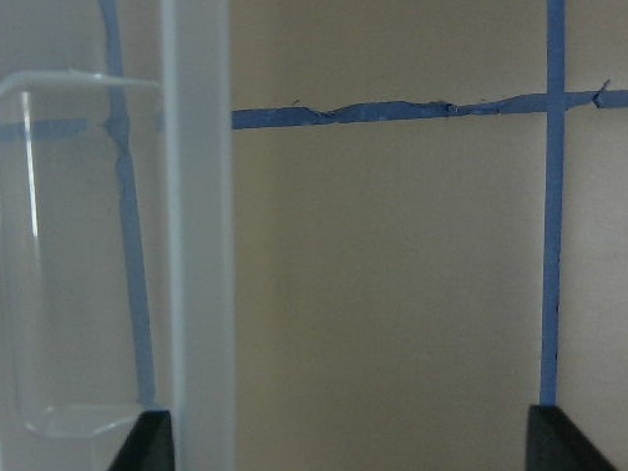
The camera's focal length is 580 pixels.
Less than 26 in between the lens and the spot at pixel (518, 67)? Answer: yes
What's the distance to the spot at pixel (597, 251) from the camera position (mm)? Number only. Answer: 340
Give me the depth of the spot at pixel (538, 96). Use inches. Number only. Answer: 12.5
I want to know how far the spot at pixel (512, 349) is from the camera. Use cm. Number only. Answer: 35.1
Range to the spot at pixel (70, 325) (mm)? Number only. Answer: 332
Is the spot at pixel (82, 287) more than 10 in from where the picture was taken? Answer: yes
